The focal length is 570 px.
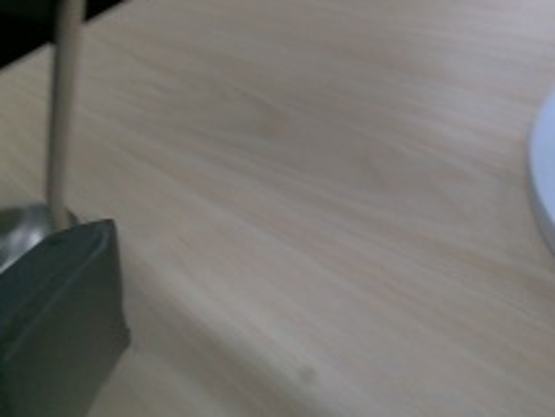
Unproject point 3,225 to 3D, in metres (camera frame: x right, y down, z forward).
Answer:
(-0.135, 0.008, 0.287)

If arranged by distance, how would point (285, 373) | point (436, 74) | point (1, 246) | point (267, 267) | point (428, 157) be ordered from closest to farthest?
point (285, 373) < point (267, 267) < point (428, 157) < point (1, 246) < point (436, 74)

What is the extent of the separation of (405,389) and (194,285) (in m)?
0.10

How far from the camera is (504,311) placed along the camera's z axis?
18.4 centimetres

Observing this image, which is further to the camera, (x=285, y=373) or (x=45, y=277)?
(x=285, y=373)

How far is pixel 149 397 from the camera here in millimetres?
196

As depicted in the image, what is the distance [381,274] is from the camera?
8.25 inches

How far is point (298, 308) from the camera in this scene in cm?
20.8

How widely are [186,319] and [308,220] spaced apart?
0.07 metres

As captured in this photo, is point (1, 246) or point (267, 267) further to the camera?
point (1, 246)

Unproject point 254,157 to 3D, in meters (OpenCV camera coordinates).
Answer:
(-0.011, -0.026, 0.287)

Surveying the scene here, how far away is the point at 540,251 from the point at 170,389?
13.9 cm

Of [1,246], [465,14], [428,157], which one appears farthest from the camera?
[465,14]

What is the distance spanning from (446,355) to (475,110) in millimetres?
138

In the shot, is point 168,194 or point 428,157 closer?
point 428,157

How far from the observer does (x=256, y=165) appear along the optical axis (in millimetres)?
282

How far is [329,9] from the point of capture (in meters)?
0.40

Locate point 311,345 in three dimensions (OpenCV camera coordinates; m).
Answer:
(0.012, 0.047, 0.194)

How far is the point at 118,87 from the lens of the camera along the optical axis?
391 mm

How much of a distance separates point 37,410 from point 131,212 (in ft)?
0.71

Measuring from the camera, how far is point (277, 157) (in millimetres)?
282

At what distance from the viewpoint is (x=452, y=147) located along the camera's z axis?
25.3 centimetres

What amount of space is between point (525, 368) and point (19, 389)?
0.15 meters
